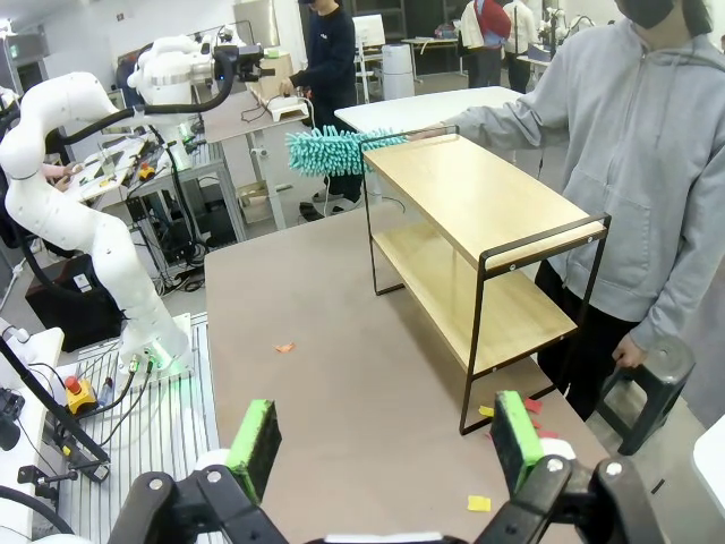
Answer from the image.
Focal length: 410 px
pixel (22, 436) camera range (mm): 704
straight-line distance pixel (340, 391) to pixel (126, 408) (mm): 600
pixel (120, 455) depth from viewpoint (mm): 792
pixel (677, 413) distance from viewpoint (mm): 1292
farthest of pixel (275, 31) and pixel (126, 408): pixel (275, 31)
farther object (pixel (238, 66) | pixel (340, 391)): pixel (238, 66)
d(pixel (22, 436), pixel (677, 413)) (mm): 2265
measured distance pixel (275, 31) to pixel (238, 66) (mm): 5761
